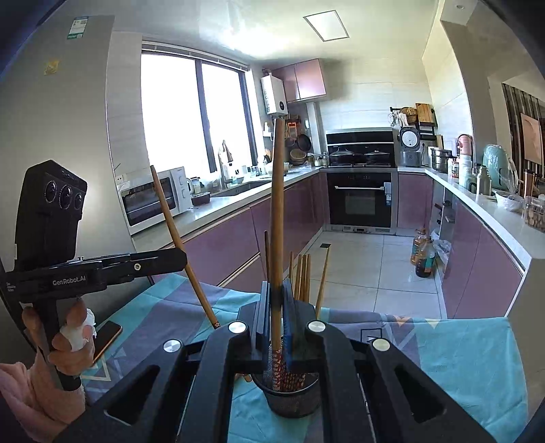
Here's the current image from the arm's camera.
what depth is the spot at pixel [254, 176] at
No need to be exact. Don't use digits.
two hundred eleven centimetres
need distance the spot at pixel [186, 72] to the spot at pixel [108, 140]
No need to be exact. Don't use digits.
one hundred fifty centimetres
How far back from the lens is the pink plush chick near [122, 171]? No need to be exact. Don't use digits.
not found
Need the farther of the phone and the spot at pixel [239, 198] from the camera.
the spot at pixel [239, 198]
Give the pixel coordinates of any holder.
[290, 399]
